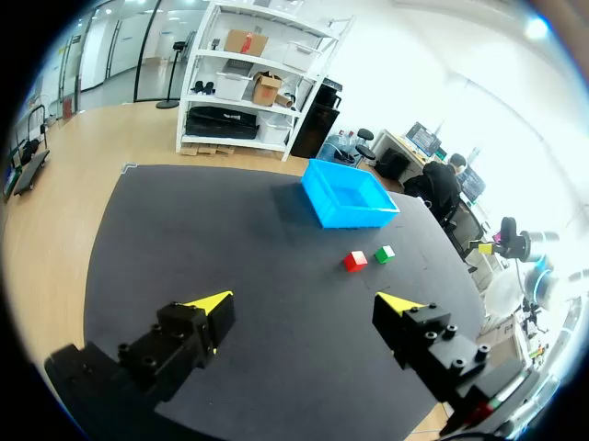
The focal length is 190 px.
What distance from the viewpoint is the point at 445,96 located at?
7.072ft

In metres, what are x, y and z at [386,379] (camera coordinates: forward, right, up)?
(0.231, 0.145, -0.269)

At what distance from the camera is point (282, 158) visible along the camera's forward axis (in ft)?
6.417

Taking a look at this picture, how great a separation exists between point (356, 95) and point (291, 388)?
2651 millimetres

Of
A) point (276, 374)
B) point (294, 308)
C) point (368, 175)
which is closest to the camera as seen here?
point (276, 374)

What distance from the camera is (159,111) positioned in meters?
1.712

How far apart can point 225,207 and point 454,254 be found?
89.3cm

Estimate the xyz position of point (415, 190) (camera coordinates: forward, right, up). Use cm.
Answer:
(177.6, 118.1, 36.1)

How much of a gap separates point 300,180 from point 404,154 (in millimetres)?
2897

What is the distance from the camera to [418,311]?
6.8 centimetres

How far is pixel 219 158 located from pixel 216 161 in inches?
2.30

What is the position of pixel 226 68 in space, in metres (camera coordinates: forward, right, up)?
(1.067, -0.604, 1.239)

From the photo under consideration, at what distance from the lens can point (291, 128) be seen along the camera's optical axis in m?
1.770

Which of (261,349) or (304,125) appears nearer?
(261,349)

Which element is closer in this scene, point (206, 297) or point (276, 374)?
point (276, 374)

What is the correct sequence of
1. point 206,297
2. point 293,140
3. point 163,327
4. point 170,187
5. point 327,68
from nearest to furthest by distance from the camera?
1. point 163,327
2. point 206,297
3. point 170,187
4. point 327,68
5. point 293,140

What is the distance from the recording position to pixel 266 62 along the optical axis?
3.665 feet

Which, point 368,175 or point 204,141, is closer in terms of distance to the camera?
point 368,175

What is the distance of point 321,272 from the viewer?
0.339m

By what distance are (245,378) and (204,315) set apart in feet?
0.621

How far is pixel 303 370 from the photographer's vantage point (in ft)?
0.692

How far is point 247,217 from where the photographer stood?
1.163ft

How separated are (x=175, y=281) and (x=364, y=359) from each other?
31.6 cm
